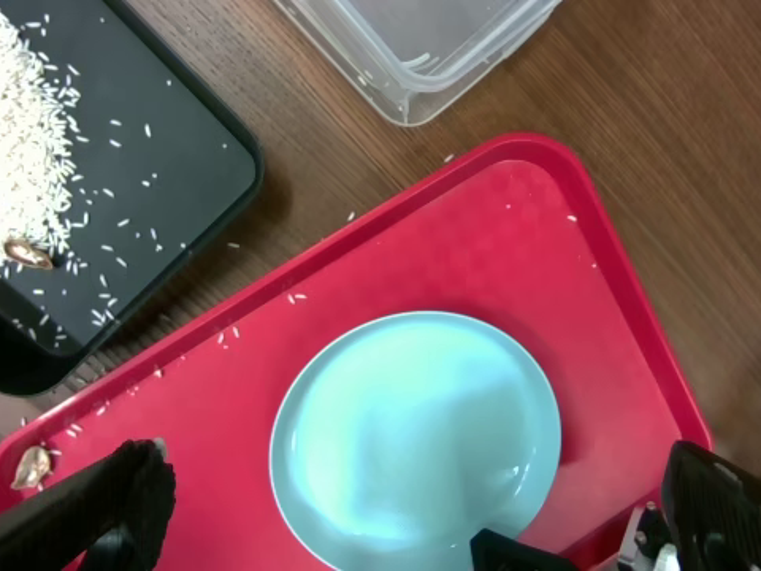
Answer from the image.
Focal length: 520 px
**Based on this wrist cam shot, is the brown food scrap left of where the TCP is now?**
Yes.

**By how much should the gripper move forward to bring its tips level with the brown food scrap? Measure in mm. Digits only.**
155

